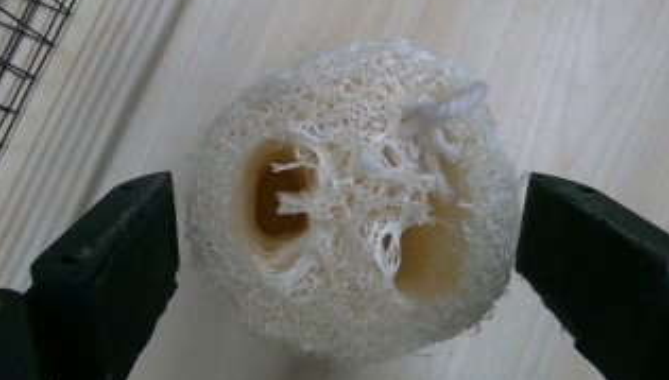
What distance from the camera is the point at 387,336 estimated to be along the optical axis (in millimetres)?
87

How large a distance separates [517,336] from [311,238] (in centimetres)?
11.0

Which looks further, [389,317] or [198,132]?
[198,132]

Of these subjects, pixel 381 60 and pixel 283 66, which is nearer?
pixel 381 60

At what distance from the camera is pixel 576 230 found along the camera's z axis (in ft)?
0.276

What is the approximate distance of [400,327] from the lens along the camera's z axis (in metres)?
0.086

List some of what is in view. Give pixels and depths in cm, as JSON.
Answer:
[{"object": "loofah sponge", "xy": [347, 202], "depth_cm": 8.4}]

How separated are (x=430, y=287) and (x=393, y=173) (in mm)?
22

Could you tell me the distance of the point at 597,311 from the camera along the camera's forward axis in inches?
3.15

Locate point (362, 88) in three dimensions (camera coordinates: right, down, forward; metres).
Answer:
(0.005, -0.018, 0.082)

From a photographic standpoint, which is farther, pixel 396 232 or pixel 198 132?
pixel 198 132

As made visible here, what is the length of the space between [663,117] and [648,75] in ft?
0.054

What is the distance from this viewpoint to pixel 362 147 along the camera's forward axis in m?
0.083

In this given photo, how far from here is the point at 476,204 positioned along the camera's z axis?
82mm

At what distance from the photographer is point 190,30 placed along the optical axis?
16.2 cm

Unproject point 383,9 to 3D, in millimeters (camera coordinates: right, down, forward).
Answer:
(18, -66, 167)

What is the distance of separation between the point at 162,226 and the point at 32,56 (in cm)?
11.5

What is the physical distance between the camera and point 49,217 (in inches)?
6.10
